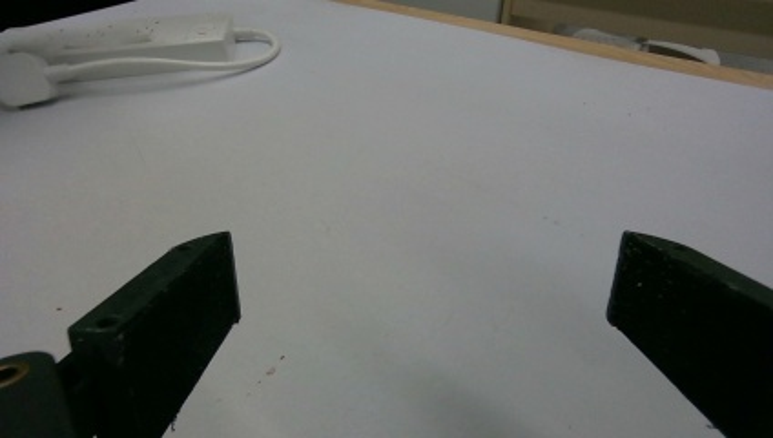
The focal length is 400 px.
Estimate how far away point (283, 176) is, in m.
0.240
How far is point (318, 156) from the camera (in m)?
0.254
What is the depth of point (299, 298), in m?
0.174
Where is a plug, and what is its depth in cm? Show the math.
Position in the image: (28, 88)
Edges: (29, 55), (29, 103)
Apparent span = 103 - 55 = 48 px
Real span ≈ 3.6 cm
Depth = focal length × real span / apparent span = 400 × 3.6 / 48 = 30.0 cm
